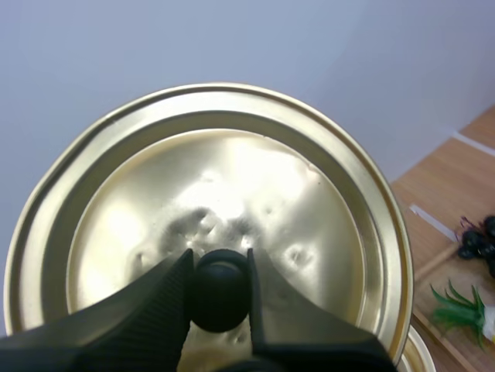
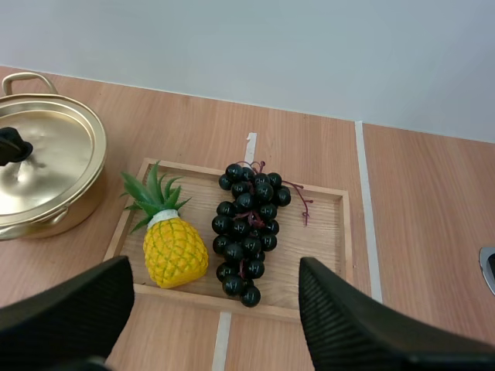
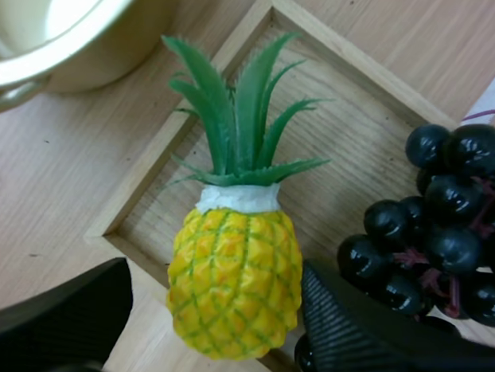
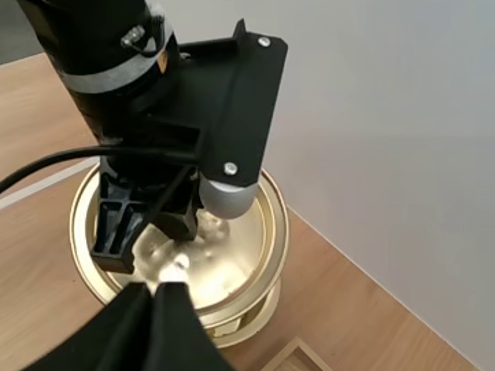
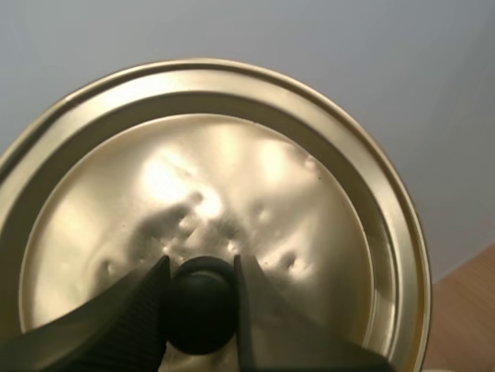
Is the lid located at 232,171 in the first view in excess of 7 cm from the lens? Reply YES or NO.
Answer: YES
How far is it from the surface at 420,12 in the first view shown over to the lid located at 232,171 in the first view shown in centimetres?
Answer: about 35.2 cm
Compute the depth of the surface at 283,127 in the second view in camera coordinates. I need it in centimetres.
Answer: about 45.6 cm
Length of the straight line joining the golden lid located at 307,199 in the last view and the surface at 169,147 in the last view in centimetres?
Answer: about 5.9 cm
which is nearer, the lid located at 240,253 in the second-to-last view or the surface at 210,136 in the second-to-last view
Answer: the surface at 210,136 in the second-to-last view
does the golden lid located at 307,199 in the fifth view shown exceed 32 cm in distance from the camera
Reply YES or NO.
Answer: NO
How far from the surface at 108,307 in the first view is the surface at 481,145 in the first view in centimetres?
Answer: about 62.8 cm
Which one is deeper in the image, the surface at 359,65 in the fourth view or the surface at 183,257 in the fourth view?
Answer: the surface at 359,65 in the fourth view
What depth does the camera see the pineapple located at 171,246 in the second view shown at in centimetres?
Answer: about 27.6 cm
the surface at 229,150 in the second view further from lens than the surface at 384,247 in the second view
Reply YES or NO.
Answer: YES
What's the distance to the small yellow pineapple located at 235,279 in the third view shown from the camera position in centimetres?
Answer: about 11.3 cm
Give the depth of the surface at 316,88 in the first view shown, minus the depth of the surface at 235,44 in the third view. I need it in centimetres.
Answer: 19.3 cm
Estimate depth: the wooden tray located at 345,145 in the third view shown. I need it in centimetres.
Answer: about 16.4 cm
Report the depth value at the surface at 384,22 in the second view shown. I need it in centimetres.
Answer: about 34.3 cm
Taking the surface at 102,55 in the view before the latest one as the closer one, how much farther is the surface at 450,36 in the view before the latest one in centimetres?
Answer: about 20.6 cm
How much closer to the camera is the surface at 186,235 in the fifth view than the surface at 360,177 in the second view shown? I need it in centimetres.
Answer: 28.0 cm
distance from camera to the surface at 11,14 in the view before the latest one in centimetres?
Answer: about 199.8 cm
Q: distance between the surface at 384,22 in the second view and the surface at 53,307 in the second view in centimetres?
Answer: about 40.5 cm
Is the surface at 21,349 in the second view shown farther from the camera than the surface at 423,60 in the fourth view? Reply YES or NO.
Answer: NO
